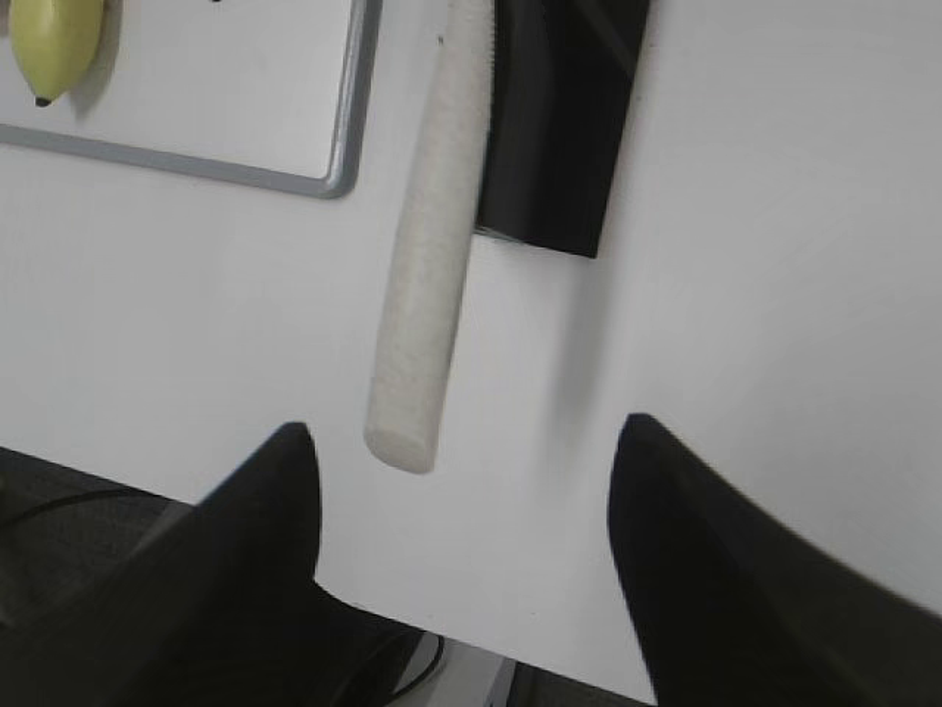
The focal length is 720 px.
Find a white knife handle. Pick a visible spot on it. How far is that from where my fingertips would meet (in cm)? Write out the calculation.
Where the fingertips would meet: pixel (466, 477), depth ≈ 12.1 cm
White knife handle: pixel (436, 221), depth ≈ 18.3 cm
Ahead = object depth - fingertip depth = 18.3 - 12.1 = 6.2 cm
Right of the fingertips ≈ -0.8 cm
Down from the fingertips ≈ -5.2 cm
Distance = sqrt(ahead^2 + right^2 + down^2) = sqrt(6.2^2 + (-0.8)^2 + (-5.2)^2) = 8.1 cm
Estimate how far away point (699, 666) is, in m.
0.08
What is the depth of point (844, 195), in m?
0.30
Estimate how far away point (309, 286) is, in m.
0.34
